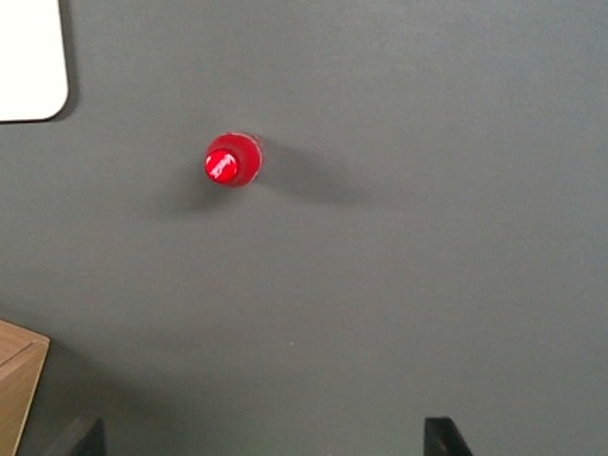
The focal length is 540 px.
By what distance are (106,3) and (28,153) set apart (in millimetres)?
186

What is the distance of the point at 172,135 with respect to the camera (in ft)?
1.971

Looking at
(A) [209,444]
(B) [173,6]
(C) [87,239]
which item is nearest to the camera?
(B) [173,6]

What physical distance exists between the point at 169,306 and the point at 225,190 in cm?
15.4

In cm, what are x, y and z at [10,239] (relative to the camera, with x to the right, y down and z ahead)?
(-34.0, 1.3, 61.5)

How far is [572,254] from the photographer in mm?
630

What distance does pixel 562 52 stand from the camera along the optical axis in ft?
1.937

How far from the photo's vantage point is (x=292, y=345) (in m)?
0.645

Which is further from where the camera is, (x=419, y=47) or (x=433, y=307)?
(x=433, y=307)

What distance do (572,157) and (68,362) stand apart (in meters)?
0.634

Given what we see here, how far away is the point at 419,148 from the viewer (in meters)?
0.608

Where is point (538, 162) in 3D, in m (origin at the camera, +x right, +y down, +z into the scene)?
(0.262, -0.074, 0.611)

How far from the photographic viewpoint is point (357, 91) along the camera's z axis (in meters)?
0.597

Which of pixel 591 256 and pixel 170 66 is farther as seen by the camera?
pixel 591 256

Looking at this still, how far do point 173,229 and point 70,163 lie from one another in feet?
0.444

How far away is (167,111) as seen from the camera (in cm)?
59.7

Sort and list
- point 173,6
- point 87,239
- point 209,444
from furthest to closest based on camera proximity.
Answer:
point 209,444
point 87,239
point 173,6

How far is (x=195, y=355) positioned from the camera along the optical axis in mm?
644

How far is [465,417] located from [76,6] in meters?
0.654

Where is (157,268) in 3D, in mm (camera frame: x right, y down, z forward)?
(-170, 48, 625)

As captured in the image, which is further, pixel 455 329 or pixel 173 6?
pixel 455 329

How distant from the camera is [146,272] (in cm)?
62.6

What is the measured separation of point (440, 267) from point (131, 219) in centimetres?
36.0
